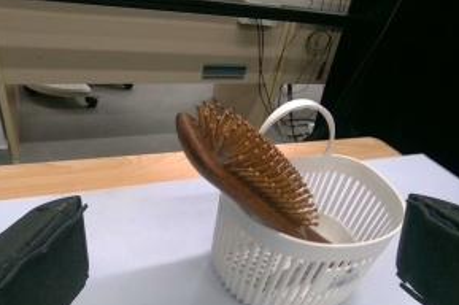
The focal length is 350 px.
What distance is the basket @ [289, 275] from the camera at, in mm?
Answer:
The depth is 263 mm.
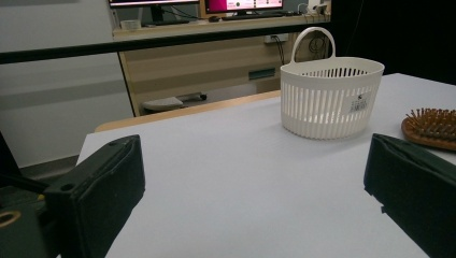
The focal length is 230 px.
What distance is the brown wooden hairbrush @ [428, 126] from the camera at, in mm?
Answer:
The depth is 339 mm.
